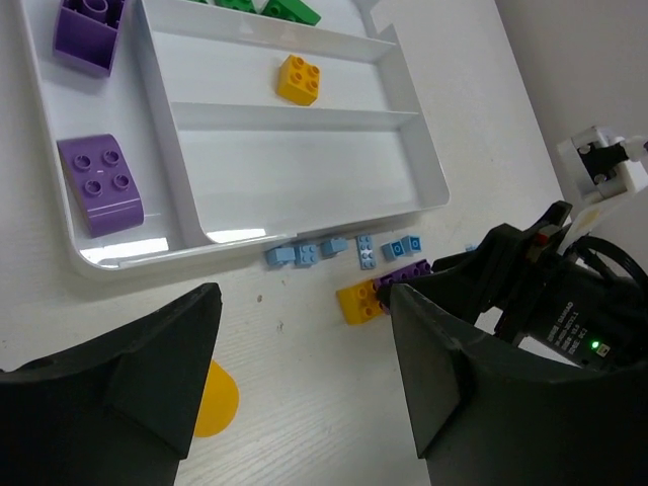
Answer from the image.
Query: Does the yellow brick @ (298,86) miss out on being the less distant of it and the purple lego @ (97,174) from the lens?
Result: Yes
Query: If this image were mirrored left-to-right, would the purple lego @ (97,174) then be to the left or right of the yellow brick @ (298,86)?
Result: Right
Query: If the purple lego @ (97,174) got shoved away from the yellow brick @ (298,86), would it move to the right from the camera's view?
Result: No
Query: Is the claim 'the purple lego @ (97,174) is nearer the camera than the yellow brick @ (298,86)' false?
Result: No
